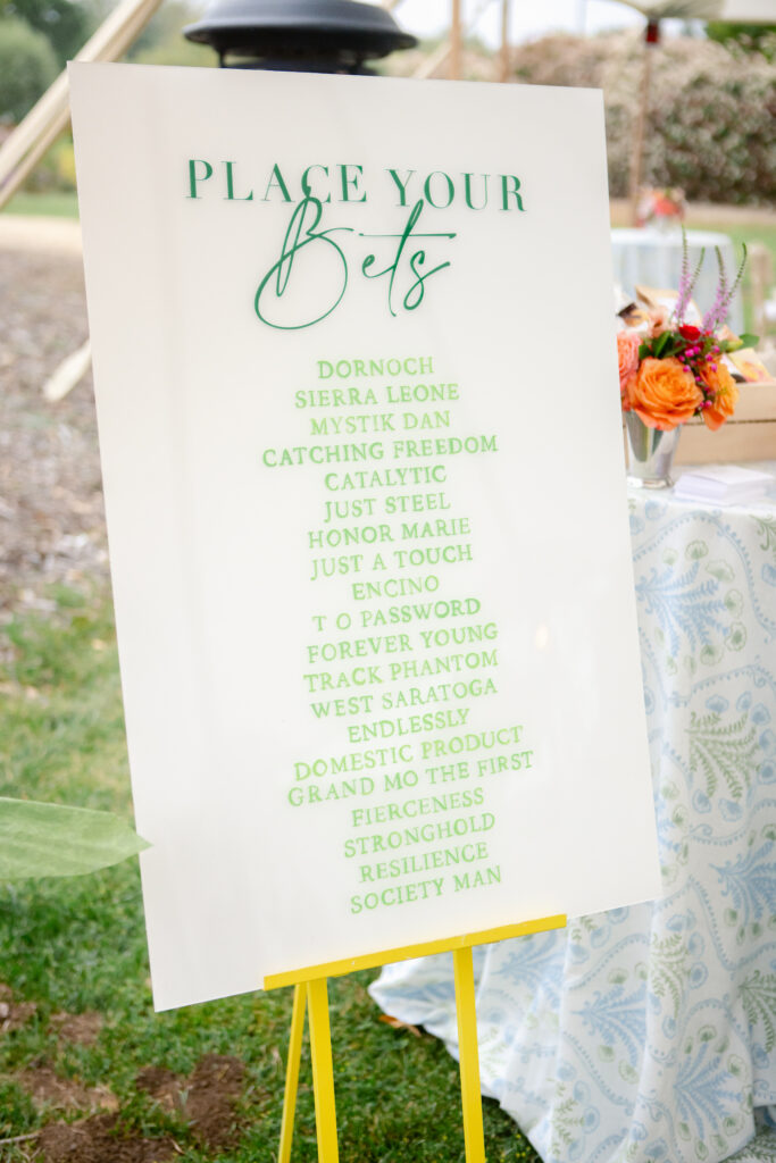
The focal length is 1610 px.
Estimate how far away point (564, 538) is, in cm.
174.9
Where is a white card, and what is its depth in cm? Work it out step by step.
Location: (363, 511)
Edge pixels: (328, 78), (398, 943)
Size in pixels = √((398 - 328)² + (943 - 78)²) = 868 px
Real size ≈ 90.4 cm
Distance = focal length · real size / size in pixels = 1610 · 90.4 / 868 = 167.7 cm
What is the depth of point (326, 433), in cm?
166.2
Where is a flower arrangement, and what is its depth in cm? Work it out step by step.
Location: (682, 358)
Edge pixels: (657, 426), (719, 253)
Size in pixels = √((719 - 657)² + (426 - 253)²) = 184 px
Real size ≈ 22.8 cm
Distance = focal length · real size / size in pixels = 1610 · 22.8 / 184 = 199.5 cm
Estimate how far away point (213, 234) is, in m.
1.613
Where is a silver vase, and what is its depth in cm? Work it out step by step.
Location: (649, 453)
Edge pixels: (634, 412), (657, 487)
Size in pixels = √((657 - 634)² + (487 - 412)²) = 78 px
Real size ≈ 10.0 cm
Distance = focal length · real size / size in pixels = 1610 · 10.0 / 78 = 206.4 cm
